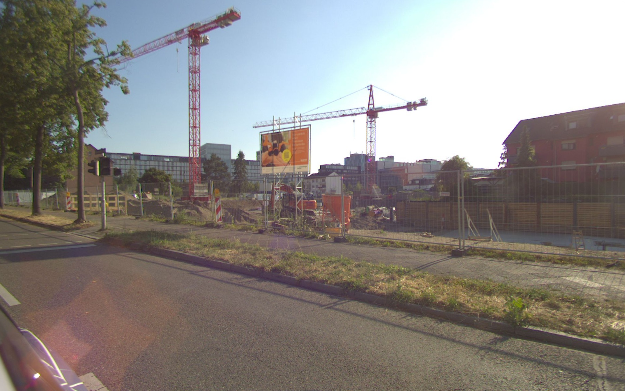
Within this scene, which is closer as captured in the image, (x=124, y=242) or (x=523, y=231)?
(x=124, y=242)

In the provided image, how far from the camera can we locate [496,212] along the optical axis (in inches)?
1481

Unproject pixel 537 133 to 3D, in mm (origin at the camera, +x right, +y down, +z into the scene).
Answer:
(35085, -9065, 49643)

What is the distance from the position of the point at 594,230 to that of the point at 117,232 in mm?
40833

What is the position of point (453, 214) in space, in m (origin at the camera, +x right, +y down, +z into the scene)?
(18.25, 2.40, 40.53)

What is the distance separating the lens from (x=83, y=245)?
1064 cm

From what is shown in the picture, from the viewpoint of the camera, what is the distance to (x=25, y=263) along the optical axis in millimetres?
7497

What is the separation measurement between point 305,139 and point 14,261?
10.3 metres

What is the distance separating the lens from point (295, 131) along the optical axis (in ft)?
48.2

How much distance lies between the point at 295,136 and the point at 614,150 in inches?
1858

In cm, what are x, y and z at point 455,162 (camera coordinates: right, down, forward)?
(1891, -402, 4146)

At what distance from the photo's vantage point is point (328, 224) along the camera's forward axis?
12.7 m

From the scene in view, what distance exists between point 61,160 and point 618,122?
198ft

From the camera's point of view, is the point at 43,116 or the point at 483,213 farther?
the point at 483,213

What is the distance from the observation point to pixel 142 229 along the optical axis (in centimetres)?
1342

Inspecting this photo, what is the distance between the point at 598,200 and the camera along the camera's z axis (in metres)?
32.6

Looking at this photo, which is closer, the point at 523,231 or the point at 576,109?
the point at 523,231

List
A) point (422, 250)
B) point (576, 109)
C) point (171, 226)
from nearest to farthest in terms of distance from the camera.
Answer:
point (422, 250) < point (171, 226) < point (576, 109)

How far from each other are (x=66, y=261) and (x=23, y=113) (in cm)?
1310

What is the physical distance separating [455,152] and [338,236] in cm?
3624

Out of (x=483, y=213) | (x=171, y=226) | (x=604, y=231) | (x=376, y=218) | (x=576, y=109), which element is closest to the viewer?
(x=171, y=226)

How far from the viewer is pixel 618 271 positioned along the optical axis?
5.85 metres

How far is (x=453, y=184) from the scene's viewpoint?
41234mm
